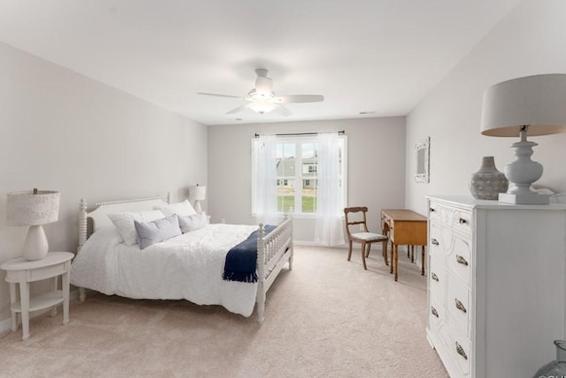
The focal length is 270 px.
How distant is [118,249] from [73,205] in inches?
30.3

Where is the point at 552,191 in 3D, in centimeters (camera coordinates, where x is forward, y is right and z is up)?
(147, 152, -2)

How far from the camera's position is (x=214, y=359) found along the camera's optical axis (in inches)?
79.7

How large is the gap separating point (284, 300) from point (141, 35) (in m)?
2.84

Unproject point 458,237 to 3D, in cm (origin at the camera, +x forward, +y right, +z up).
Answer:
(158, 105, -29)

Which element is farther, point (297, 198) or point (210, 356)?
point (297, 198)

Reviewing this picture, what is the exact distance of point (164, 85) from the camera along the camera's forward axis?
333 centimetres

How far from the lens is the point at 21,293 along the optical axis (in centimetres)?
223

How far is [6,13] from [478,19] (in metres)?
3.37

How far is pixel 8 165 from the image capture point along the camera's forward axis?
2410 millimetres

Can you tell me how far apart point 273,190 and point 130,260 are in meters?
3.09

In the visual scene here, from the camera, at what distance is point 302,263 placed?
418 centimetres

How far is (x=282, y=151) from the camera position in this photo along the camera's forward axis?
18.0ft

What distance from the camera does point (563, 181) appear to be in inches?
55.4

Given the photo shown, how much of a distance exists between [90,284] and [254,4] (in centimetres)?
306

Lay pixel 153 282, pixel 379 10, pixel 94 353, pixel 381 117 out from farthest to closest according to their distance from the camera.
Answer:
pixel 381 117 > pixel 153 282 > pixel 94 353 > pixel 379 10

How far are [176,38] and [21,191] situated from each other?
2006mm

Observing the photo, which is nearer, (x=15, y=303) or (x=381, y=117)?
(x=15, y=303)

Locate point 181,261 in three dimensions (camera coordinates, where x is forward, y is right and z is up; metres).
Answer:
(2.64, -1.00, -0.71)

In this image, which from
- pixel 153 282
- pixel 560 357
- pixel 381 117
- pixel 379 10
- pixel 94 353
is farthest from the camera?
pixel 381 117

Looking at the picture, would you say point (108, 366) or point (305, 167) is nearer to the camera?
point (108, 366)

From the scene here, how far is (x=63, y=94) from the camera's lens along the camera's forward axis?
2.86 m

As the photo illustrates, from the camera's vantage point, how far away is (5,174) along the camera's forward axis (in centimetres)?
239
